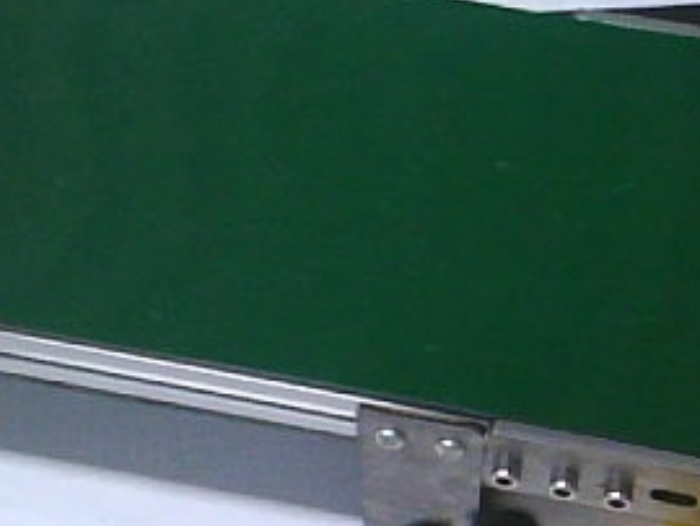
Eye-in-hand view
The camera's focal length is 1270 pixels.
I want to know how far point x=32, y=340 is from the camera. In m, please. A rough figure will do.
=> From where the picture was taken, point x=32, y=340 is about 0.34 m away.
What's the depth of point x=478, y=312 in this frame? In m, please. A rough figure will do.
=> The z-distance from the camera to point x=478, y=312 is 0.34 m.
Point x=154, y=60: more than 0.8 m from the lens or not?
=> no
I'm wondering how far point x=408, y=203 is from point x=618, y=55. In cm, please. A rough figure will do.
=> distance from point x=618, y=55 to point x=408, y=203 is roughly 9 cm
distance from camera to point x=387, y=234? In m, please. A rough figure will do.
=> The estimated depth of point x=387, y=234 from the camera is 0.35 m.
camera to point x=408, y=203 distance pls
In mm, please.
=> The z-distance from the camera to point x=408, y=203 is 358 mm.
